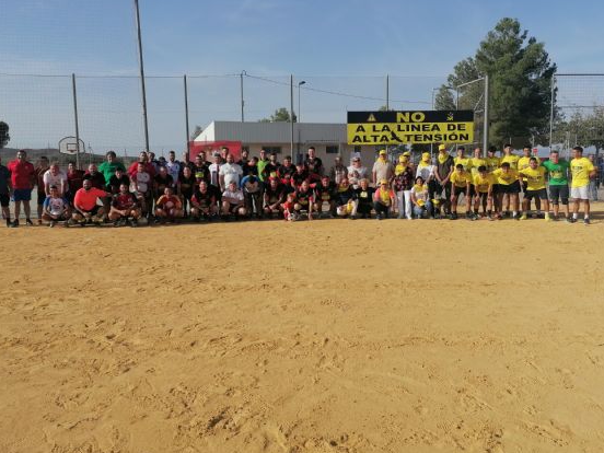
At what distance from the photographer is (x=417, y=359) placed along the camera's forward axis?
151 inches

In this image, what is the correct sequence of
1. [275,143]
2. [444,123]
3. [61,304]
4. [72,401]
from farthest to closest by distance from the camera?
[275,143] > [444,123] > [61,304] > [72,401]

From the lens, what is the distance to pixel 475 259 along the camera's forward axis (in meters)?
7.29

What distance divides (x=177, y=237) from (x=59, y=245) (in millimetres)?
2102

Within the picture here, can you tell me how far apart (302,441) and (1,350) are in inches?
112

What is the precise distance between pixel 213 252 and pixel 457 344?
4.98m

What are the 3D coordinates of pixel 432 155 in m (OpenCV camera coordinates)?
(4.18, -2.26, 15.55)

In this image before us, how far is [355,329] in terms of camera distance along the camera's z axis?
4470mm

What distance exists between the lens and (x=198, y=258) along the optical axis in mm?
7672

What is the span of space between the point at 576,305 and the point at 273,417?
11.8 ft

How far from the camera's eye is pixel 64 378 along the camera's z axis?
3.64 metres

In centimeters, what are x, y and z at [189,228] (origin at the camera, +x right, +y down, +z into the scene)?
(-256, 4, 1125)

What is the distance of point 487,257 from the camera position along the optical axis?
7.43m

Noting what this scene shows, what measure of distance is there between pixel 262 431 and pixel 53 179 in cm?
1096

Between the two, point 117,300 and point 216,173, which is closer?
point 117,300

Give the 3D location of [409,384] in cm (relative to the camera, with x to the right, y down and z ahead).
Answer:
(76, 111, 344)

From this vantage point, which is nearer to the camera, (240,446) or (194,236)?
(240,446)

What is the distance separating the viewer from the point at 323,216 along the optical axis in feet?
42.3

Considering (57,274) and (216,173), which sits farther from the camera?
(216,173)

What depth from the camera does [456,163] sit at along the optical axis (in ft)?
41.0

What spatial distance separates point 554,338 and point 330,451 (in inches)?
97.2

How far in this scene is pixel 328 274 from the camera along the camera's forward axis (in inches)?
257

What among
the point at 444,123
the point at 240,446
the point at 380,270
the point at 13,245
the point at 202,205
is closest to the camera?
the point at 240,446
